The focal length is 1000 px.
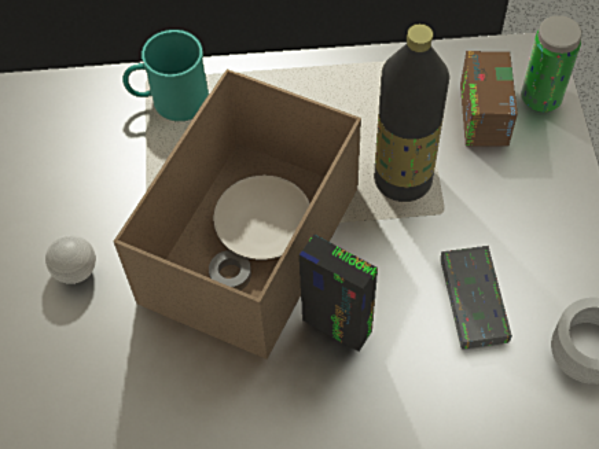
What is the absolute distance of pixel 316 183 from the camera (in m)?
1.474

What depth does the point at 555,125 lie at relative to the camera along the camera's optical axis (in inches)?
59.94

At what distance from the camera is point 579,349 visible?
1330 mm

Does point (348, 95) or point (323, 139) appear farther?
point (348, 95)

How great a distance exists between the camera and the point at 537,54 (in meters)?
1.442

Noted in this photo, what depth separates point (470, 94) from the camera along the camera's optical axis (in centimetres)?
145.7

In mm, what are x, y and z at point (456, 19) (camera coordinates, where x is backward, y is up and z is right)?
(-2013, 412, 316)

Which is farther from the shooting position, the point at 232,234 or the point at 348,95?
the point at 348,95

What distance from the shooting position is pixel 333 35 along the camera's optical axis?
2021mm

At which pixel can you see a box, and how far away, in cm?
(488,98), 145.2 cm

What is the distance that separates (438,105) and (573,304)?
12.60 inches

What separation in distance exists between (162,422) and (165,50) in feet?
1.853

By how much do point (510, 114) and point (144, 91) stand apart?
1.798 ft

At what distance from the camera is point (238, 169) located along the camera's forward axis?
1490 mm

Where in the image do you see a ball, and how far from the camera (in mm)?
[70, 258], 1351 mm

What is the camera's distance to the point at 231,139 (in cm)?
148.2

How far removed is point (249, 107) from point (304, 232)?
24.5 cm

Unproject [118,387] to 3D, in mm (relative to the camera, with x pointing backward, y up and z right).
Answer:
(-1320, -214, -237)
